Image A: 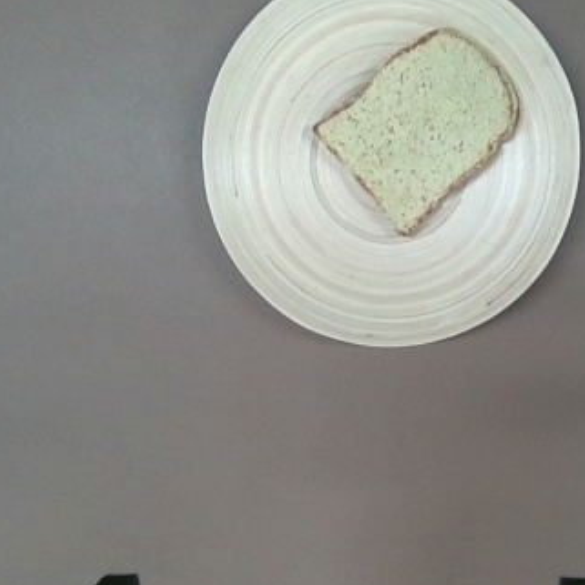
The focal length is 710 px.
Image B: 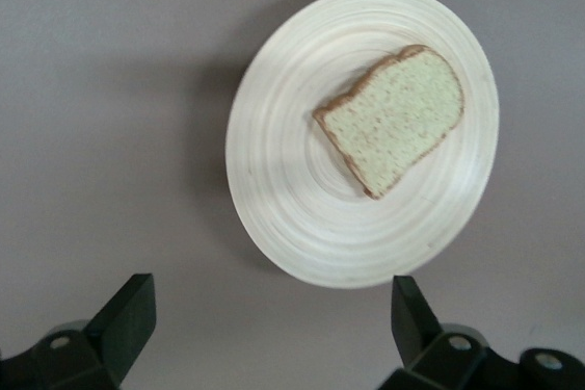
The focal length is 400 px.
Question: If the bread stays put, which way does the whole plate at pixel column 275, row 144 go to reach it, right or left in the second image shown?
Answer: Right

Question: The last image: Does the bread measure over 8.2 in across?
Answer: No

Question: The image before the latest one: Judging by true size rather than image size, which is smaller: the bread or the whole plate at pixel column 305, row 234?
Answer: The bread

